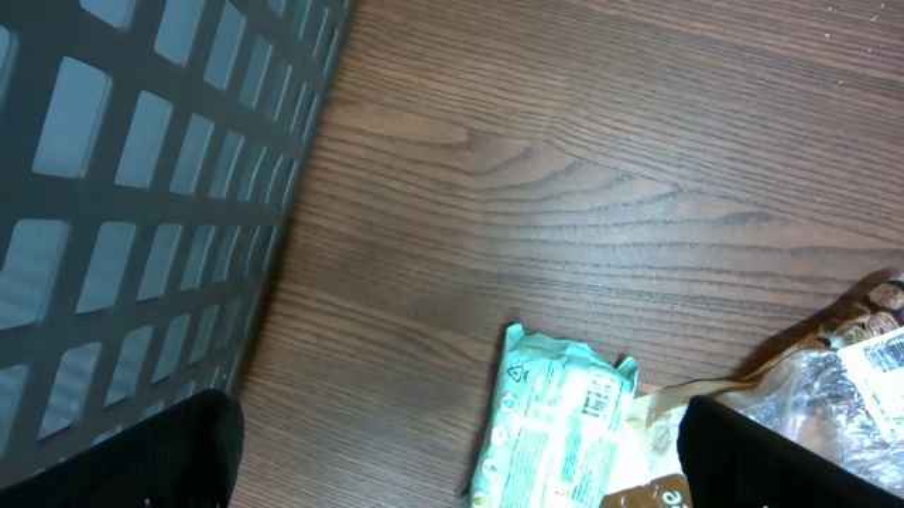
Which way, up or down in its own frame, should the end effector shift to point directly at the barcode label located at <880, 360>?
In the gripper's frame, the vertical direction toward the barcode label located at <880, 360> is down.

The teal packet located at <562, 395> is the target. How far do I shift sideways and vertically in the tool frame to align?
In the gripper's frame, pointing the fingers straight at the teal packet located at <562, 395> calls for a shift of 62 mm right and 112 mm down.

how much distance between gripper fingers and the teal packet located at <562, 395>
About 179 mm from the teal packet located at <562, 395>.

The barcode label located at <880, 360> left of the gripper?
No

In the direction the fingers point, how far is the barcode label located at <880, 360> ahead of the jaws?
Looks like 115 mm.

